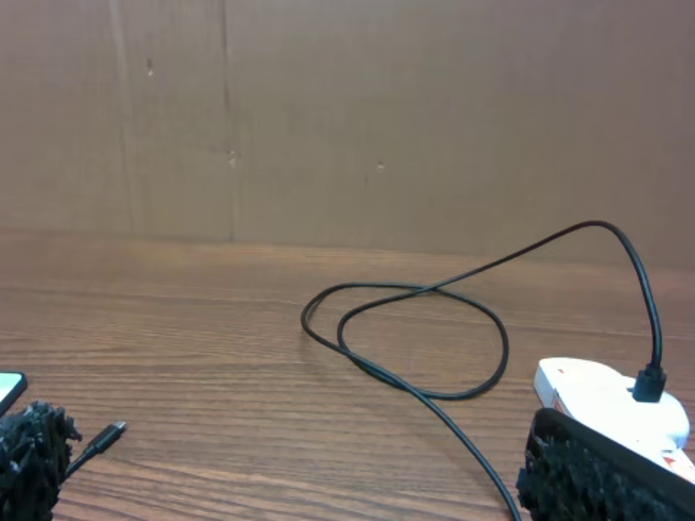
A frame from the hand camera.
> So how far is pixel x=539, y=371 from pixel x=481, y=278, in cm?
Around 20.6 cm.
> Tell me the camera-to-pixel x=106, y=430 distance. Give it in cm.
32.0 cm.
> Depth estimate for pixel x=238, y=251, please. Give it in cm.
61.5 cm.
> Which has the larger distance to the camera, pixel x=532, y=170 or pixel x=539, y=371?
The more distant is pixel x=532, y=170.
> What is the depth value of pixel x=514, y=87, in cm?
That's 55.3 cm.
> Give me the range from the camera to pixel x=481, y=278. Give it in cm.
It's about 57.5 cm away.
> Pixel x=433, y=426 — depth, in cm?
35.2 cm, roughly.
